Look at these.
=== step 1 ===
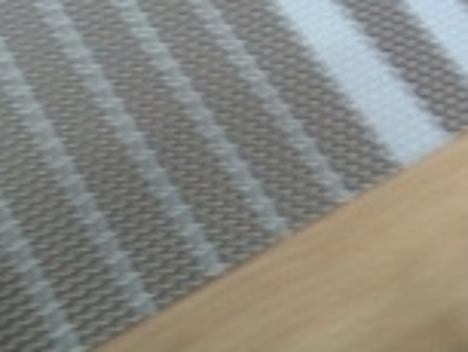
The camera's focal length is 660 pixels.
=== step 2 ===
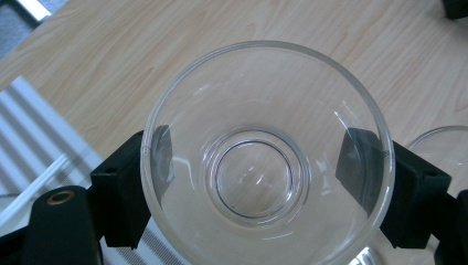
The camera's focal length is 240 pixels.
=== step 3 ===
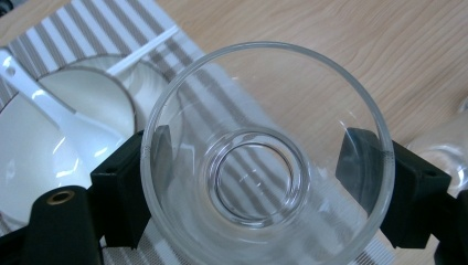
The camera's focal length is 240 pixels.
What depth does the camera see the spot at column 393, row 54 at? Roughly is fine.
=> 23 cm.
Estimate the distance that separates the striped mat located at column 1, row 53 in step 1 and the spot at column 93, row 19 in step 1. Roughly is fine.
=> ~2 cm
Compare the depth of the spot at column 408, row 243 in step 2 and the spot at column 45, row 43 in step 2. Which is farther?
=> I think the spot at column 45, row 43 in step 2.
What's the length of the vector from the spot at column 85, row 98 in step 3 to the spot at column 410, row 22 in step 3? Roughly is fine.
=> Around 32 cm.
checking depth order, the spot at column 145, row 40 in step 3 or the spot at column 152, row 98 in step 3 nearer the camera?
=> It's the spot at column 152, row 98 in step 3.
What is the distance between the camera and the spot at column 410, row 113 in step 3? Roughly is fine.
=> Roughly 22 cm.
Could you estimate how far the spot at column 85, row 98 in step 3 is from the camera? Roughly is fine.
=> 20 cm from the camera.
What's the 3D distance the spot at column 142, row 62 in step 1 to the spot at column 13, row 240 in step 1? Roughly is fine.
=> Best guess: 4 cm.
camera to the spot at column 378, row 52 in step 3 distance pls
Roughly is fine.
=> Maybe 24 cm.
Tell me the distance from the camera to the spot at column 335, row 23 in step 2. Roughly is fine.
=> Close to 27 cm.
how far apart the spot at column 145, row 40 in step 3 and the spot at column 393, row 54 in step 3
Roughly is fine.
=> Close to 26 cm.
